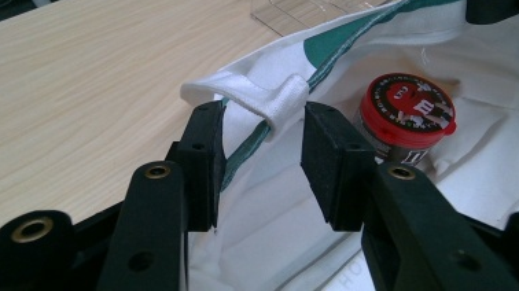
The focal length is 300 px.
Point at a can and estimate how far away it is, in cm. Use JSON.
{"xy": [405, 115], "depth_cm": 21.6}
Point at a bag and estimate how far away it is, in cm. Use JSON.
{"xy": [273, 249], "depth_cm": 23.1}
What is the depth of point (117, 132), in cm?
29.0
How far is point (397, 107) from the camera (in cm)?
22.1
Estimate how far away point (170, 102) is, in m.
0.31
